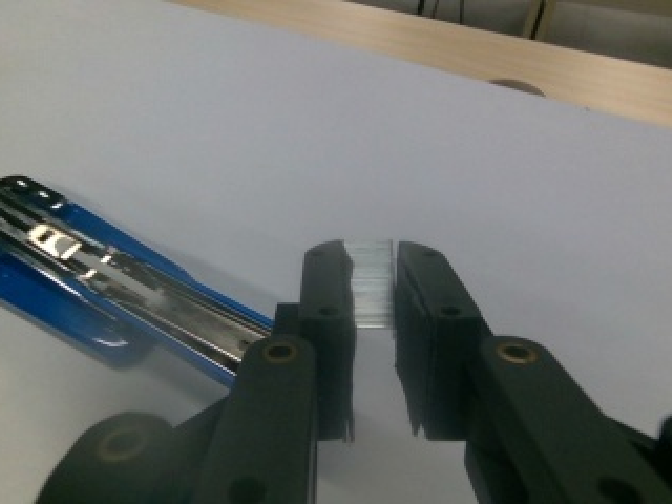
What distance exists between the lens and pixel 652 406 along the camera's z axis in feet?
0.548

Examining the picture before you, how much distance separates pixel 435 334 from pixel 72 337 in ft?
0.547

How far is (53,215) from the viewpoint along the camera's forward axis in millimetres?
201

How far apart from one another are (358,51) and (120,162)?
17.5 centimetres

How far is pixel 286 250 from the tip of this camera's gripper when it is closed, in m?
0.110

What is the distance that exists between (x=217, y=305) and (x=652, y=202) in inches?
8.30

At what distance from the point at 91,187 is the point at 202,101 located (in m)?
0.089

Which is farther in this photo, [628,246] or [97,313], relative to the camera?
[628,246]

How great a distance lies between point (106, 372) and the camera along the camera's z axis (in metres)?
0.184

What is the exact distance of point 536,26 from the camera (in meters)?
1.265

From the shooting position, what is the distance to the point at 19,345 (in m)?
0.193

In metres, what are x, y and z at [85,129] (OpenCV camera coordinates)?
(-0.156, -0.077, 0.280)

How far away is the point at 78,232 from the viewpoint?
0.628ft

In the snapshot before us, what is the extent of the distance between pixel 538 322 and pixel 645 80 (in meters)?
0.237

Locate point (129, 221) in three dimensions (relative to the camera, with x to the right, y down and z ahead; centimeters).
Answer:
(-10.6, -1.6, 23.3)

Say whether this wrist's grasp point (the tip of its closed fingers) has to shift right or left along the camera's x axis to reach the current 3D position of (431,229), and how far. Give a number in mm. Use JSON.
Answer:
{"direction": "right", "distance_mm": 39}

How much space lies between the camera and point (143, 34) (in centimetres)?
34.8

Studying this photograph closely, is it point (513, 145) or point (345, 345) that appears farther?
point (513, 145)

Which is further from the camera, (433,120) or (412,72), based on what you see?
(412,72)

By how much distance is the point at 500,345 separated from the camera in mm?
72

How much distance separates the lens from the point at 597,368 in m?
0.176

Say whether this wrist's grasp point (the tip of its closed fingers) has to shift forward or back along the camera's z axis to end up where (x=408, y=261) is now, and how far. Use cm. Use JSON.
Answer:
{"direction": "back", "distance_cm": 1.9}

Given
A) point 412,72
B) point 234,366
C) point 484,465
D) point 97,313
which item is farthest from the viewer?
point 412,72

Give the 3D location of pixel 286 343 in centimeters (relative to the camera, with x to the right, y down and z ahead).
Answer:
(-0.8, 1.4, 7.2)

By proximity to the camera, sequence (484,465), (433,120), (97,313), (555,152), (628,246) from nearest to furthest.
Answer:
1. (484,465)
2. (97,313)
3. (628,246)
4. (555,152)
5. (433,120)

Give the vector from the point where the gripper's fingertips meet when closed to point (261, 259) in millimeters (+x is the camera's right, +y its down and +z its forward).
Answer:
(-42, -3, 102)

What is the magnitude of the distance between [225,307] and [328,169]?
0.115m
